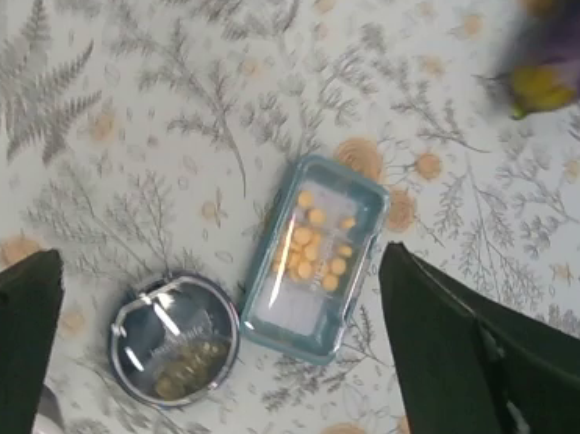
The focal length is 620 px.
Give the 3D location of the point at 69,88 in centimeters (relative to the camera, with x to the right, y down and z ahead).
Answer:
(-12.0, -7.0, 32.0)

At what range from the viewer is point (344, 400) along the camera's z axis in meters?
0.401

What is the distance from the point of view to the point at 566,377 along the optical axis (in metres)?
0.079

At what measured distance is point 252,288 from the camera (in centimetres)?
35.1

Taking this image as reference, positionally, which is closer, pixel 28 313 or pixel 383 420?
pixel 28 313

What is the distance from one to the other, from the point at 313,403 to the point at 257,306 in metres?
0.082

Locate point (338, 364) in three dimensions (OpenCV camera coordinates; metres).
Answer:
(0.030, 0.093, 0.398)

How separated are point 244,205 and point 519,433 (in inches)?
11.38

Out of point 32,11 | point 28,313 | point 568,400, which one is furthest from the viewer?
point 32,11

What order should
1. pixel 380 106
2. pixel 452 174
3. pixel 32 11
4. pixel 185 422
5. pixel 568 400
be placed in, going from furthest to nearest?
pixel 452 174
pixel 380 106
pixel 185 422
pixel 32 11
pixel 568 400

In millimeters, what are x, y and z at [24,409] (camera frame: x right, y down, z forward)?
(-54, 39, 122)

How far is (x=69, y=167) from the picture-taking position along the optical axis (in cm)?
32.2

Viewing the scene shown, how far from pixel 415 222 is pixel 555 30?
0.156m

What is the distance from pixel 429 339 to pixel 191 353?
0.237 m

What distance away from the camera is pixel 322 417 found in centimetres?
39.5

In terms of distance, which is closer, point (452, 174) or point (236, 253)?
point (236, 253)

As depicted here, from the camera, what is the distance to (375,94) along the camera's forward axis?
0.403 m

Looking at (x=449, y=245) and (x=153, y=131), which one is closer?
(x=153, y=131)

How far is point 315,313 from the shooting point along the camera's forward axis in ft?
1.201

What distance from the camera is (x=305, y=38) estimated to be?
0.380 m

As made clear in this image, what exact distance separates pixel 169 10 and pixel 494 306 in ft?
0.942

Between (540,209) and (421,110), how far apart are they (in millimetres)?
124

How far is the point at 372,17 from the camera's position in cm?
40.1
